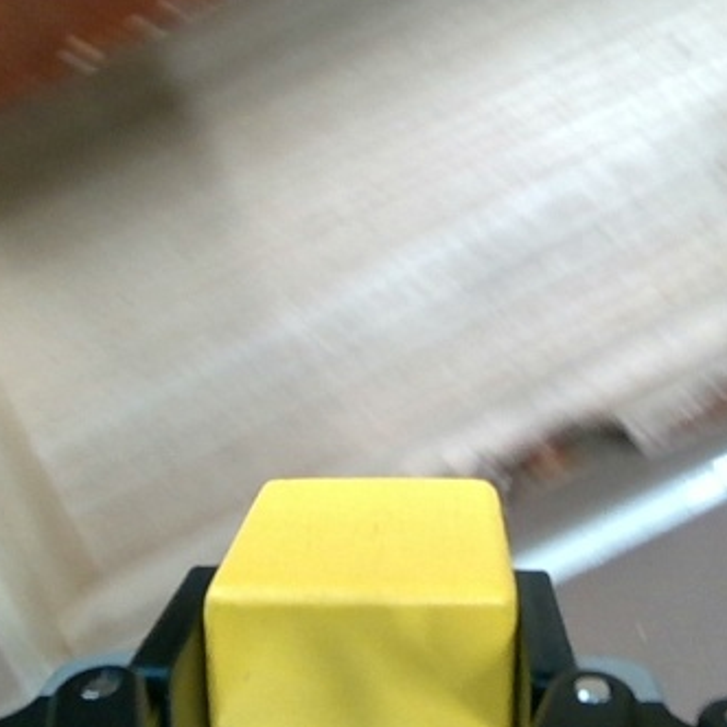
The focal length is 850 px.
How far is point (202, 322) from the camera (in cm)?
28.5
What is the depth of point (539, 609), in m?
0.138
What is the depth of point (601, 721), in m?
0.108
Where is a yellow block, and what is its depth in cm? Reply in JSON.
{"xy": [364, 594], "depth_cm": 13.1}
